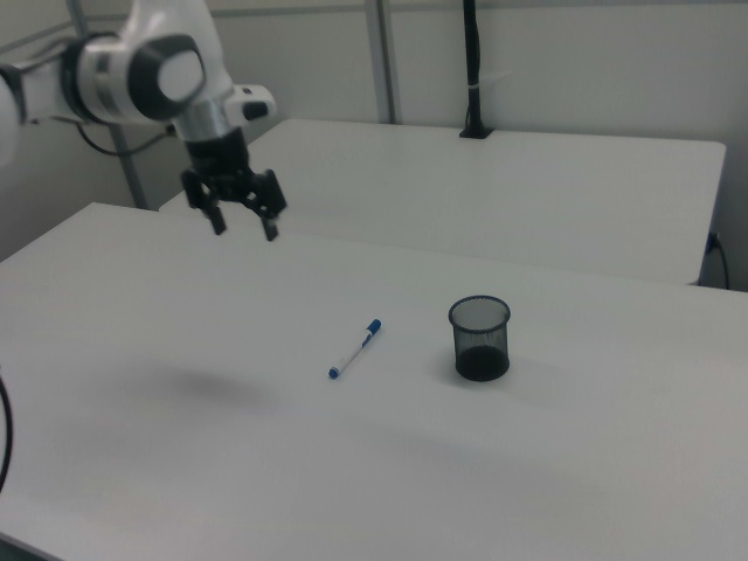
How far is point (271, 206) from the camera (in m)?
0.946
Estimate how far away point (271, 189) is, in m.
0.944
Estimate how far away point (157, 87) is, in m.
0.762
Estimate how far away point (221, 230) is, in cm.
103.7
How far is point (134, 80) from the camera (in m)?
0.751
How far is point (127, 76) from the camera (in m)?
0.749
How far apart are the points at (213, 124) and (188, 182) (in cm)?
13.8
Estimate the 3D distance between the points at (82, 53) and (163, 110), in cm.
10.8
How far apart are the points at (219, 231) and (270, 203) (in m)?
0.128
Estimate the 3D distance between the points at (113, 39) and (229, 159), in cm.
20.1
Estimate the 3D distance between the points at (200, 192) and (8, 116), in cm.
42.2
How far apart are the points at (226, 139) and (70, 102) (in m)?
0.188
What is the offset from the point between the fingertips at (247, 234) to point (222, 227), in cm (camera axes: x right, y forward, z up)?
-3.9, 1.7, 1.1
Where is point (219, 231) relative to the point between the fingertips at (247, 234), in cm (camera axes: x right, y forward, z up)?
-4.3, 1.1, 0.4
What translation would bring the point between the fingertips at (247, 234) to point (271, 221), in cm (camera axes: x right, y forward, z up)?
4.2, -4.7, 1.5
